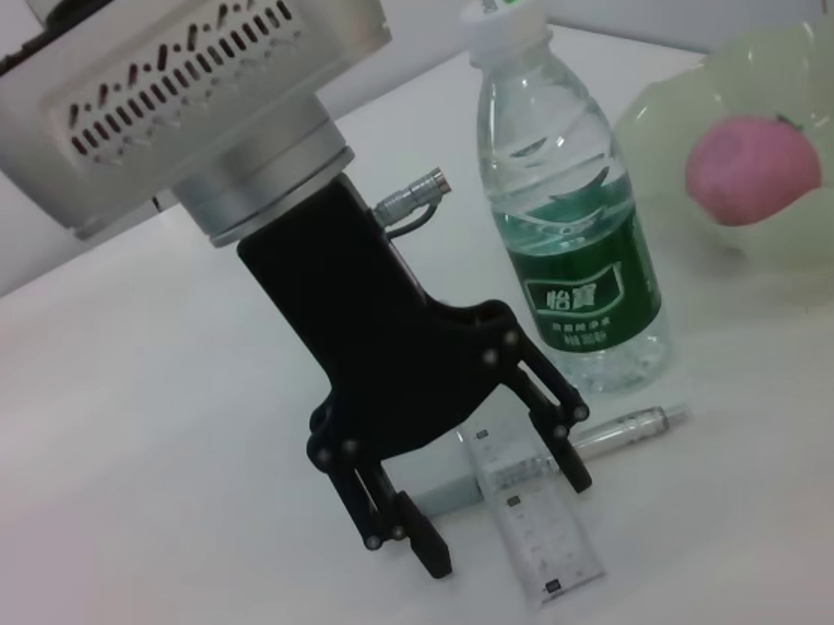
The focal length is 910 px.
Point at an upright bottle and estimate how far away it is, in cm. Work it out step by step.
Pixel: (571, 217)
Edges: (491, 214), (625, 169)
Size in pixels = sqrt((625 - 491)^2 + (214 - 169)^2) = 141 px
True size ≈ 5.8 cm
Depth = focal length * true size / size in pixels = 910 * 5.8 / 141 = 37.4 cm
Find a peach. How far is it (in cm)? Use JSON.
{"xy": [752, 170], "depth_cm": 44.6}
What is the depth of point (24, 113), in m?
0.227
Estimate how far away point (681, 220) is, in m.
0.437
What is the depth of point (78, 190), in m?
0.238
